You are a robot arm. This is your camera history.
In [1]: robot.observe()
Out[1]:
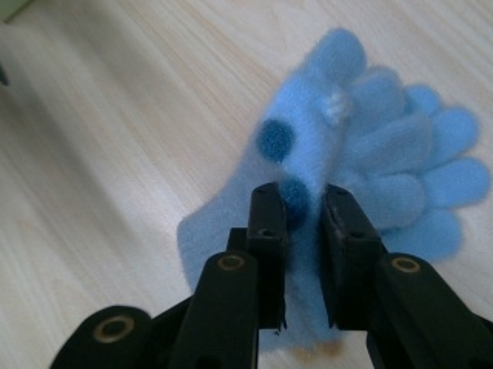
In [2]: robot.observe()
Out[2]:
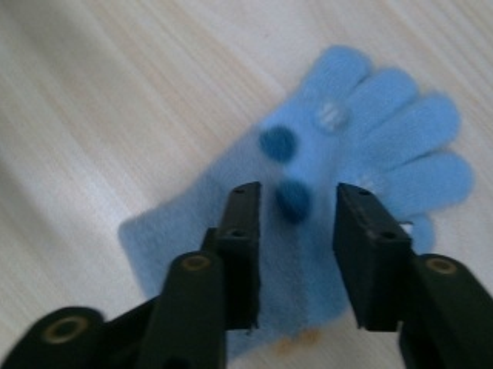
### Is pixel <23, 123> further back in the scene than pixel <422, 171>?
yes

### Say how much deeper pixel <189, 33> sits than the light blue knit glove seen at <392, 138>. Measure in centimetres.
4.1 centimetres

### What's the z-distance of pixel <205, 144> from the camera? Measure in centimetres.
14.4 centimetres

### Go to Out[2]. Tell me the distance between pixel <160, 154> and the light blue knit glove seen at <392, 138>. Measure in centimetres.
9.2 centimetres

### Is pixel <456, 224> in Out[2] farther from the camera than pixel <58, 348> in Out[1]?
no

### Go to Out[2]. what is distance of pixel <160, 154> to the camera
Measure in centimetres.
14.5 centimetres

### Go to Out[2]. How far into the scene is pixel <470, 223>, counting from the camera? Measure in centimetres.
13.3 centimetres

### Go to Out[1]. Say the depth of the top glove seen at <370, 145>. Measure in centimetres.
9.7 centimetres

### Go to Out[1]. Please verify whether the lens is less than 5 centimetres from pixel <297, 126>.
no

